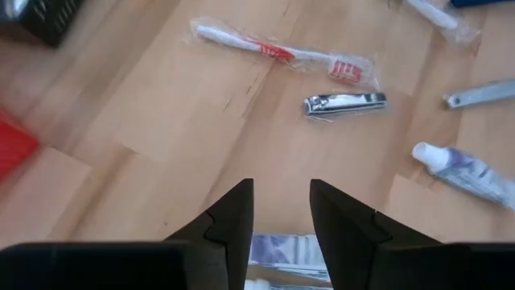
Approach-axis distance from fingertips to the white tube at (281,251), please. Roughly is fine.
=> About 5 cm
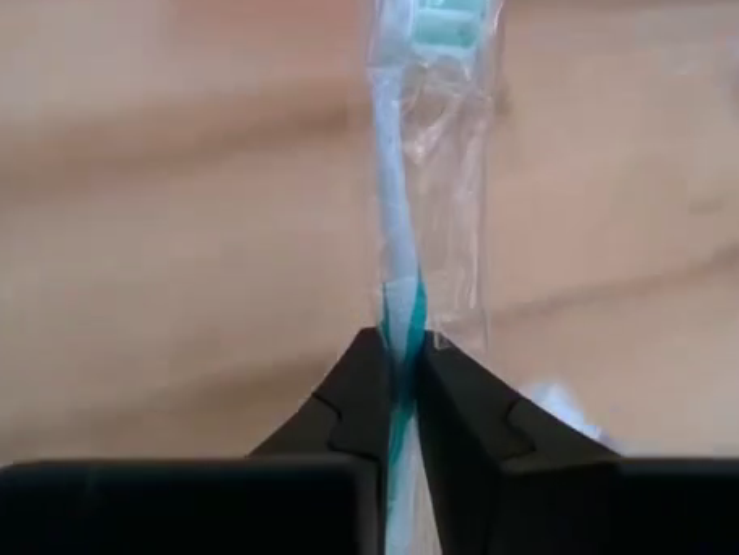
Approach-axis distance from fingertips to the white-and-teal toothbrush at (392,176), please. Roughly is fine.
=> About 8 cm
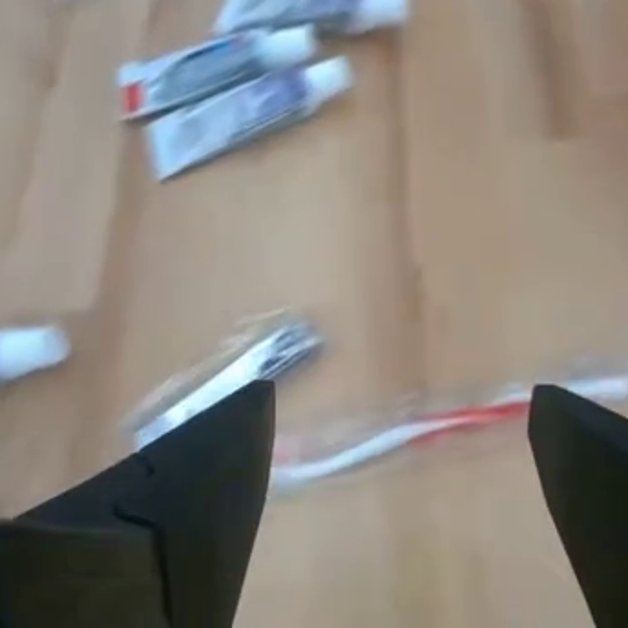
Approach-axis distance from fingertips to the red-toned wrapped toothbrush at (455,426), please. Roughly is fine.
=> About 10 cm
